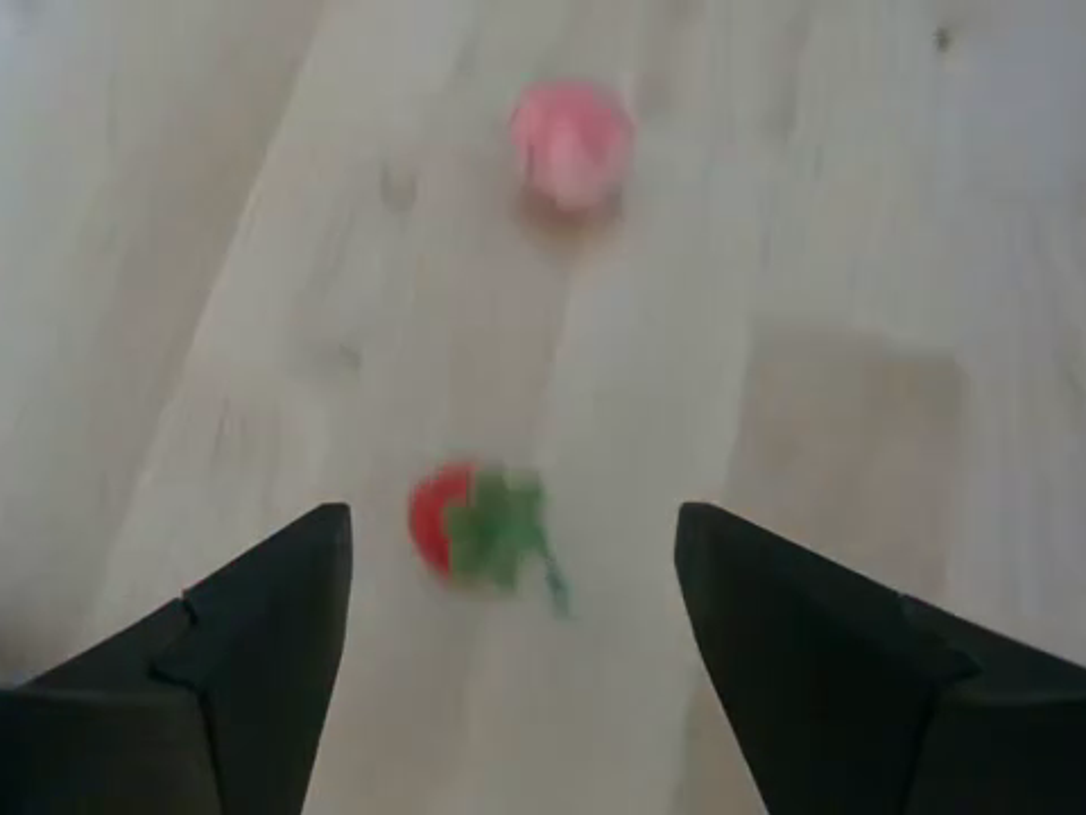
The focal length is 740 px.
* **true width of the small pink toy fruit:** 2.9 centimetres
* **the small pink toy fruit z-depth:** 17.8 centimetres
